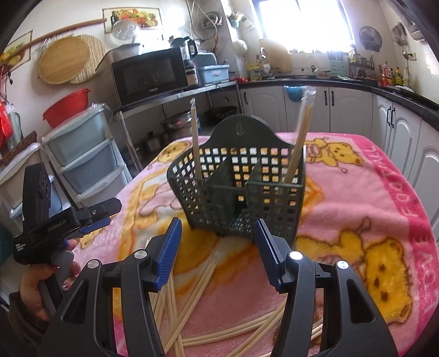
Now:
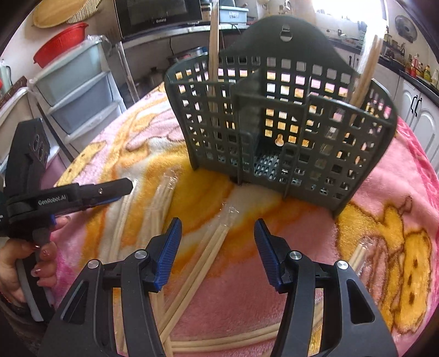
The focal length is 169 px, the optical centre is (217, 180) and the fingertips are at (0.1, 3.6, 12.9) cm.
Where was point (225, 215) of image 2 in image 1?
[213, 257]
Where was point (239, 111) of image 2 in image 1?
[213, 193]
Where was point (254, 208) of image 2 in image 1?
[232, 250]
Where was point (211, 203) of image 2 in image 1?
[204, 251]
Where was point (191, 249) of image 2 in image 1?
[191, 279]
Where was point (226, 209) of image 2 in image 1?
[213, 253]
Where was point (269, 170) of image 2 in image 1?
[243, 224]
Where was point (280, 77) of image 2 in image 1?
[241, 160]
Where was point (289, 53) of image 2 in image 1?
[243, 143]
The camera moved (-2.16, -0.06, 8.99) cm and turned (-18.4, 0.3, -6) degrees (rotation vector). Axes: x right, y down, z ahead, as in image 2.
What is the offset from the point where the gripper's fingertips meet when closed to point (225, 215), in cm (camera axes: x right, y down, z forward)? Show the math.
Same point in image 1: (213, 257)
Lens distortion: too large to triangulate
Depth: about 15.5 cm
Right of the camera = (x - centre x) * depth / focal length = (225 - 217) * 15.5 / 169 = 0.7 cm
Down from the camera = (y - centre y) * depth / focal length = (215 - 180) * 15.5 / 169 = 3.2 cm
Offset = (right, down, depth) - fingertips = (0.7, 3.2, 15.5) - (0.1, 3.6, 12.9) = (0.6, -0.4, 2.6) cm
Would closing now pinch that exact spot? no
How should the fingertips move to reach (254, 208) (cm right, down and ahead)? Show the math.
Same point in image 1: (232, 250)
Lens distortion: small
Without the rotation = (232, 250) rotated by (18.4, -0.3, 6) degrees = (226, 193)
Disparity in x = 226 - 254 = -28 px
Pixels from centre = 226 - 217 = 9 px
Depth = (focal length * move right - pixels from centre * move ahead) / disparity = (169 * (-2.16) - 9 * 8.99) / (-28) = (-365.04 - 80.91) / (-28) = -445.95 / (-28) = 15.9 cm
Right of the camera = (x - centre x) * depth / focal length = (254 - 217) * 15.9 / 169 = 3.5 cm
Down from the camera = (y - centre y) * depth / focal length = (208 - 180) * 15.9 / 169 = 2.6 cm
Offset = (right, down, depth) - fingertips = (3.5, 2.6, 15.9) - (0.1, 3.6, 12.9) = (3.4, -1.0, 3.0) cm
Would closing now pinch that exact spot? no
